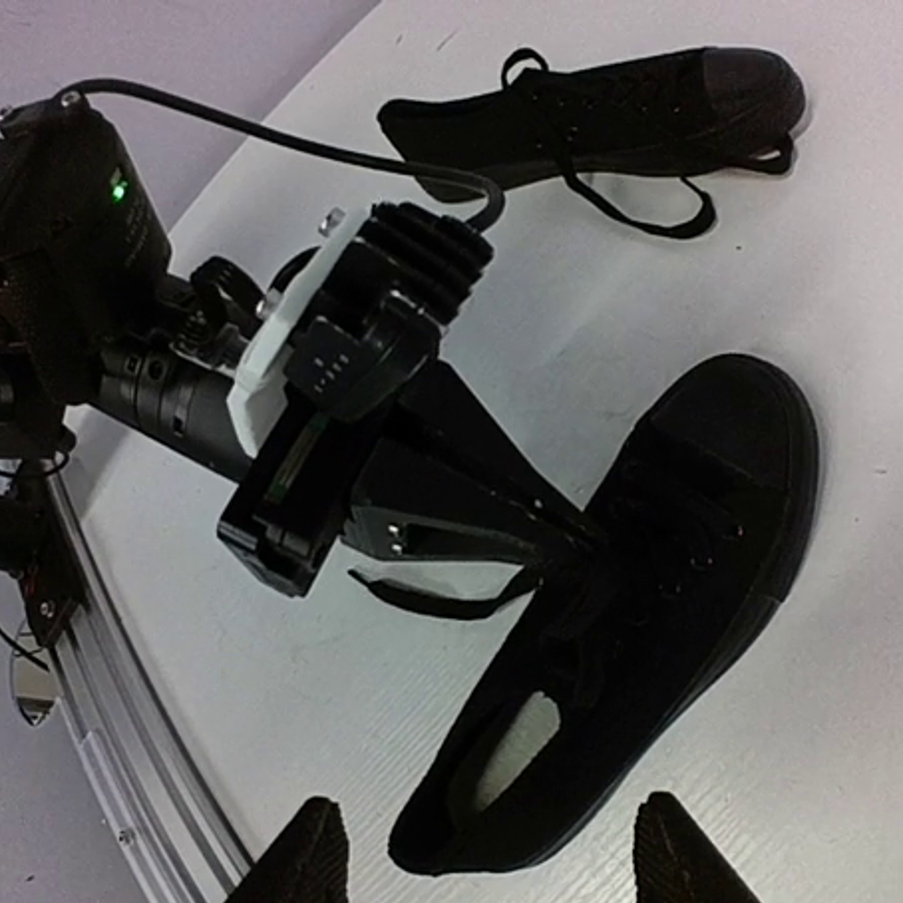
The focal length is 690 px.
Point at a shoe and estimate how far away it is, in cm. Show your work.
Pixel: (621, 637)
Edges: (539, 586), (702, 689)
Apparent size = sqrt((702 - 539)**2 + (689 - 586)**2) = 193 px
Physical size ~ 7.7 cm
Distance = focal length * physical size / apparent size = 690 * 7.7 / 193 = 27.5 cm
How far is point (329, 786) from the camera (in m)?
0.336
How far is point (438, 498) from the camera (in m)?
0.190
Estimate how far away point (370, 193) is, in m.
0.469
